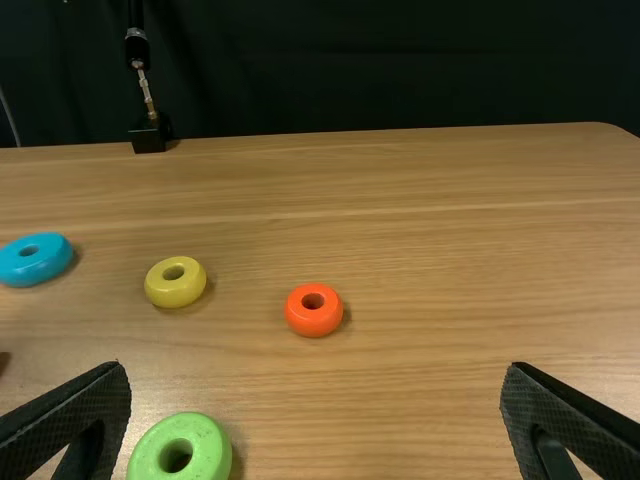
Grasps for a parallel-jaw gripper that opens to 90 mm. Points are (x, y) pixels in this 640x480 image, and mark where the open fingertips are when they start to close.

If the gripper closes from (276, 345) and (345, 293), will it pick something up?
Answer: Yes

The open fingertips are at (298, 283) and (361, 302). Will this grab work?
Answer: No

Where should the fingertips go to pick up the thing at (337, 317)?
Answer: [[271, 319], [357, 315]]

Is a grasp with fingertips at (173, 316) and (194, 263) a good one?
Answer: Yes

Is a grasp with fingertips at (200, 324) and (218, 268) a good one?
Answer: No

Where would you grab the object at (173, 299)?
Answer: [[135, 303], [218, 274]]

